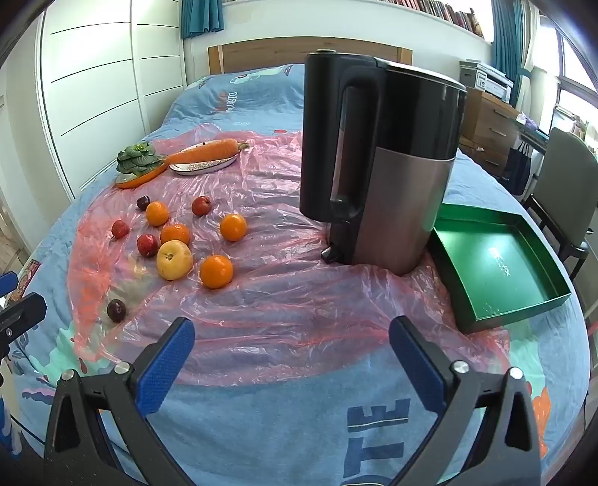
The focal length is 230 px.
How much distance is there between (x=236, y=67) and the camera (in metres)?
1.33

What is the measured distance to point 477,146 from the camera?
1.16 m

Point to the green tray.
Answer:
(497,262)

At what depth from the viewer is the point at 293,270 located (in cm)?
26.8

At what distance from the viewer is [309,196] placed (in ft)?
0.62

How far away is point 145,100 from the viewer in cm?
104.8

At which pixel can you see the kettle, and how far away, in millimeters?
(381, 161), 182 millimeters

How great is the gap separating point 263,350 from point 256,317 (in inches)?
1.44

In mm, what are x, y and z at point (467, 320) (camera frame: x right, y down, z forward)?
(190, 75, 188)

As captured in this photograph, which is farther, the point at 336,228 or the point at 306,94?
the point at 336,228

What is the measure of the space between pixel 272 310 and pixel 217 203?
22.3 cm

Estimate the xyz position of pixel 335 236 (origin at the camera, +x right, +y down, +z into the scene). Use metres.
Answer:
(0.051, -0.017, 0.271)

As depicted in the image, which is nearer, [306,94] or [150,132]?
[306,94]

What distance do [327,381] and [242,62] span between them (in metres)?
1.97

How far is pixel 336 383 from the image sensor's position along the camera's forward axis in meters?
0.18

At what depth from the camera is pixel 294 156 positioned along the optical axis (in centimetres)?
49.3

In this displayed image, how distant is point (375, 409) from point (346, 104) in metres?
0.27

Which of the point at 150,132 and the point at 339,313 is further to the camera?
the point at 150,132

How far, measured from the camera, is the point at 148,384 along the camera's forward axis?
6.1cm

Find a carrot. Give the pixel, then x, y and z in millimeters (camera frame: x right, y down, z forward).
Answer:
(209, 151), at (-196, -238, 487)
